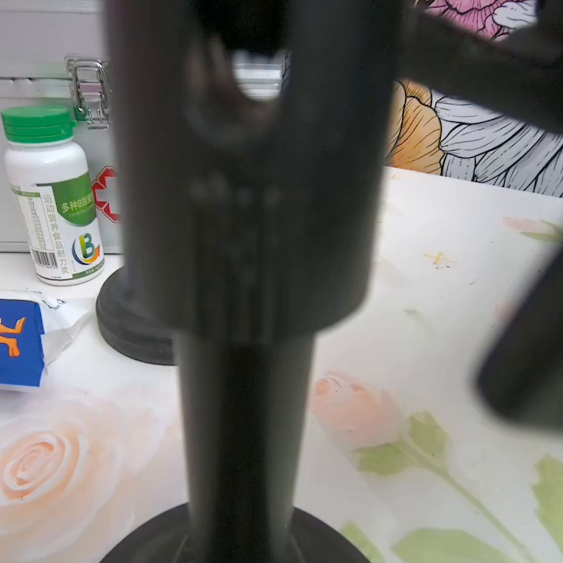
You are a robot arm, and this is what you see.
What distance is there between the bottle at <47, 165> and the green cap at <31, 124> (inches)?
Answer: 0.9 in
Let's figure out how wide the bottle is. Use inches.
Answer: 2.0 in
